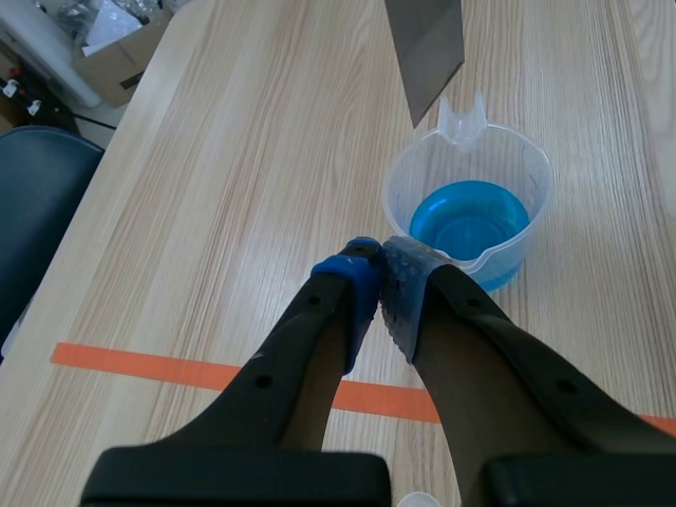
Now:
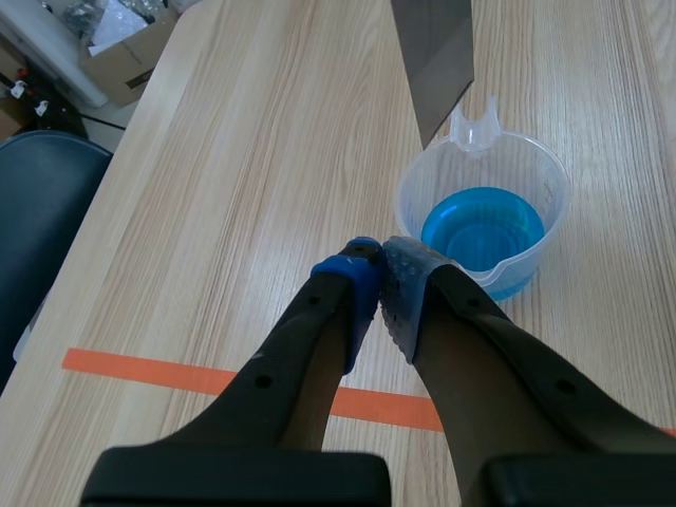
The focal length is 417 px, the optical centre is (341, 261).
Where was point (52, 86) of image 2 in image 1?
[45, 85]
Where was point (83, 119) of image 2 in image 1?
[76, 119]
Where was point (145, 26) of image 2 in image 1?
[139, 27]
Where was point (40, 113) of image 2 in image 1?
[32, 112]
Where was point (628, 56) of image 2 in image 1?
[614, 55]
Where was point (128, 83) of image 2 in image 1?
[122, 84]
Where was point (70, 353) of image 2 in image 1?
[58, 347]
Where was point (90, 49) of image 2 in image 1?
[84, 49]
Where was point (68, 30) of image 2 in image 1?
[61, 30]
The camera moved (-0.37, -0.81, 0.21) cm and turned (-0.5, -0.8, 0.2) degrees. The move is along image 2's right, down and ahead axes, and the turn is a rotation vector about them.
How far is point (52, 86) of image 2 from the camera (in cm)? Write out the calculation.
Match in image 1: (45, 85)
Lens distortion: small
Corrected for the turn = (45, 85) rotated by (0.5, 0.8, -0.2) degrees = (52, 83)
Parallax in y = 83 - 86 = -3 px, too small to triangulate
Estimated depth ≈ 192.6 cm
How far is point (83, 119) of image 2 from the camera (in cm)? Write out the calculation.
Match in image 1: (76, 119)
Lens distortion: small
Corrected for the turn = (76, 119) rotated by (0.5, 0.8, -0.2) degrees = (83, 117)
Parallax in y = 117 - 119 = -2 px, too small to triangulate
Estimated depth ≈ 204.2 cm
